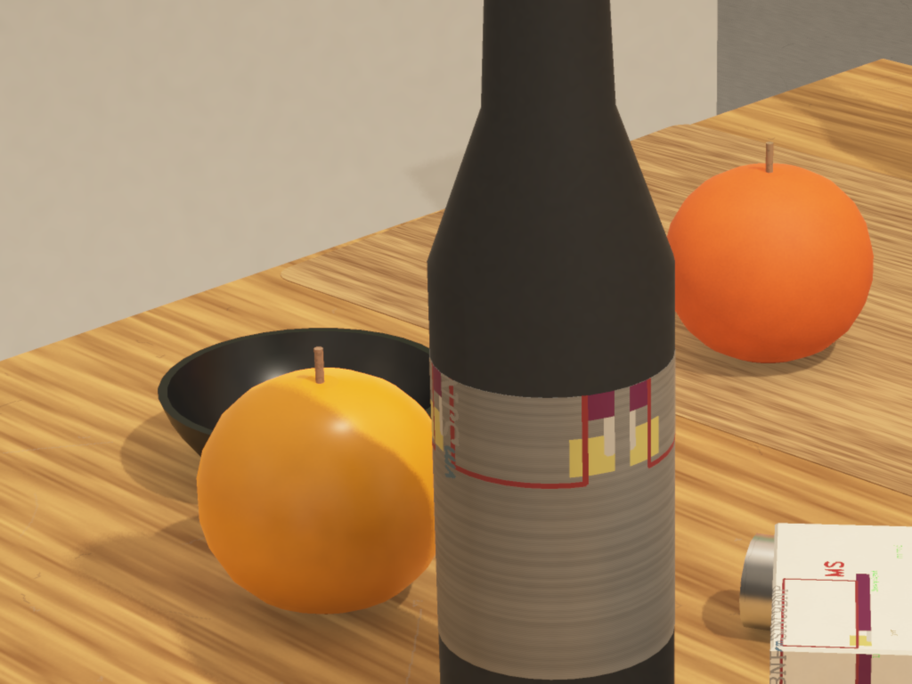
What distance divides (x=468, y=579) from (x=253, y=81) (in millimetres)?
3319

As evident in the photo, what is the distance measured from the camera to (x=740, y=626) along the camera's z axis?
2.770ft

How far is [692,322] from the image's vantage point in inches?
39.51

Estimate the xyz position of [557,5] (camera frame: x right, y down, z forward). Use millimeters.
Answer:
(23, -77, 687)

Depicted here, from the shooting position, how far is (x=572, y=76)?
2.276 ft

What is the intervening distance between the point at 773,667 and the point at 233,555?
0.202 m

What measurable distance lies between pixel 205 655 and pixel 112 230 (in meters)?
2.686

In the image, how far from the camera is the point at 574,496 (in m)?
0.717

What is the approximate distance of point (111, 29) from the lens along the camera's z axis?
13.988ft

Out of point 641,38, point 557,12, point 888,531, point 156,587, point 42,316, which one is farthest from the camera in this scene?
point 641,38

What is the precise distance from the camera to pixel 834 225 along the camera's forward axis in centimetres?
98.8

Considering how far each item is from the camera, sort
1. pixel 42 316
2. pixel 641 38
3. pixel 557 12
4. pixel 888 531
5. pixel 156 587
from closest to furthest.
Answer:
pixel 557 12 < pixel 888 531 < pixel 156 587 < pixel 42 316 < pixel 641 38

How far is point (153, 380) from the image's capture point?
1020mm

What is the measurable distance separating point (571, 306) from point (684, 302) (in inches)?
12.07

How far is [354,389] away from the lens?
33.06 inches

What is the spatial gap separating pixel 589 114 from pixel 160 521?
272 mm

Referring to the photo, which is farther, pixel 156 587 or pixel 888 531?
pixel 156 587

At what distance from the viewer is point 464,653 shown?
0.745 m

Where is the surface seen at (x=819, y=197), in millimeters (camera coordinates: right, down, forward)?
(120, -48, 993)

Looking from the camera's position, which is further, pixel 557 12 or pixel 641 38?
pixel 641 38

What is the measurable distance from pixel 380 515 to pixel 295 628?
5.0 centimetres

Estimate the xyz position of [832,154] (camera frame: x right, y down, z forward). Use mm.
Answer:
(153, -76, 1220)
